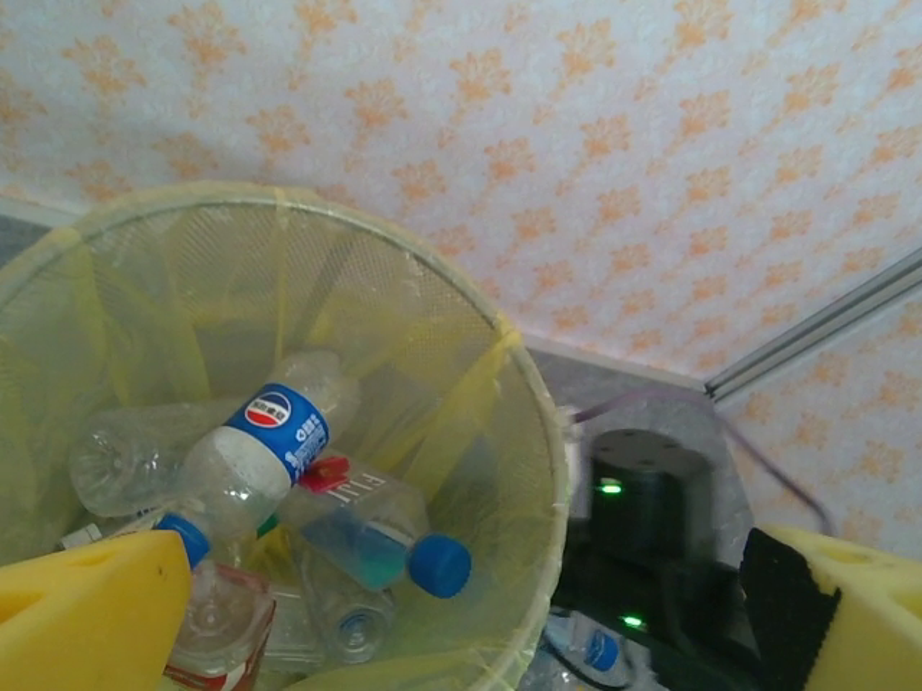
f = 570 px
how far ahead of the gripper tips is the blue cap along its axis
[A] 0.16 m [B] 0.32 m
[A] 0.16 m
Tell me whether the jaws would still fall short of the Pepsi-labelled bottle once pushed 0.42 m along their axis.
[A] Yes [B] No
[B] No
What is the lateral distance, with direction, from the gripper tips to the blue cap in m? A rough figure will do.
Left 0.01 m.
Teleop check: in the wrist view, should I jog up or down to line up with the blue cap, and how far?
[A] down 0.18 m [B] up 0.18 m
[A] down 0.18 m
On which side, left or right, of the fingers is the Pepsi-labelled bottle?
[A] left [B] right
[A] left
